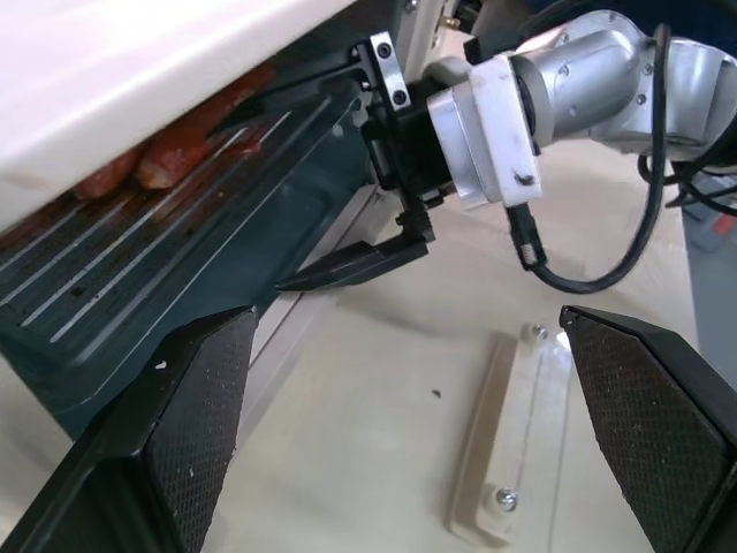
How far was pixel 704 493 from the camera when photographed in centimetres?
6.1

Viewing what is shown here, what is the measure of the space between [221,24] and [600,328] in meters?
0.104

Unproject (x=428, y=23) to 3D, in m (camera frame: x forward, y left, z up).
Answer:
(0.246, -0.033, 0.140)

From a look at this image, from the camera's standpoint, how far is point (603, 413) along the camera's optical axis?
8.6 cm

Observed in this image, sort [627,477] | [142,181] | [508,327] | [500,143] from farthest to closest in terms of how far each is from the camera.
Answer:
[508,327] → [142,181] → [500,143] → [627,477]

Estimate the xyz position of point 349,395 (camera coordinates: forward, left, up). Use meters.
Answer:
(0.244, 0.010, -0.062)

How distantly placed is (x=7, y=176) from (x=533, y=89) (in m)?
0.195

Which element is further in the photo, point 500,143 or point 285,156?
point 285,156

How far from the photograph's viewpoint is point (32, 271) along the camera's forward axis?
0.198 m

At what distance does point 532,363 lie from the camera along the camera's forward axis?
0.915 ft

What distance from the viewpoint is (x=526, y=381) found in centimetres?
27.0

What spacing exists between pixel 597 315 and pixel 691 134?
0.201 metres

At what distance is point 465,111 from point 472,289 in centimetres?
17.0

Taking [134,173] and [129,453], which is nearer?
[129,453]

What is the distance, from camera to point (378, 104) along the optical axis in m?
0.198

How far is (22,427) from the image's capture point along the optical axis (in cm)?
9.6

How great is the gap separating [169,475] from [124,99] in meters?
0.067

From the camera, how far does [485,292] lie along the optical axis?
309 millimetres

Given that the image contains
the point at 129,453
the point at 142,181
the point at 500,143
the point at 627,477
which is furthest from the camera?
the point at 142,181

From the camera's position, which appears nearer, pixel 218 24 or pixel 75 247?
pixel 218 24

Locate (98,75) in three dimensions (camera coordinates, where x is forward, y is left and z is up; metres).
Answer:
(0.083, 0.050, 0.038)

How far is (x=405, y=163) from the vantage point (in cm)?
20.7

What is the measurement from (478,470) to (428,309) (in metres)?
0.100
